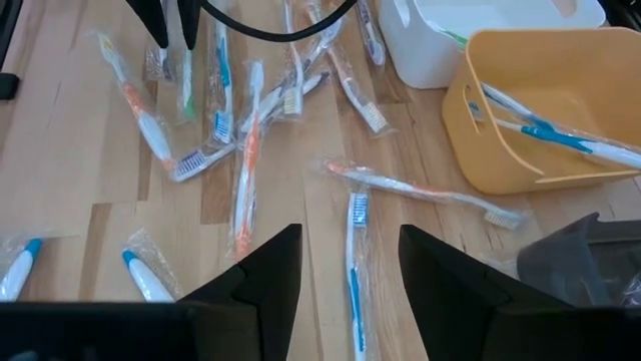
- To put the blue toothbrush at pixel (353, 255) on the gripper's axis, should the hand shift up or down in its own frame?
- Go down.
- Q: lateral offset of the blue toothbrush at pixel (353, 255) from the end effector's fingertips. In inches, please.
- Something like 0.7 in to the right.
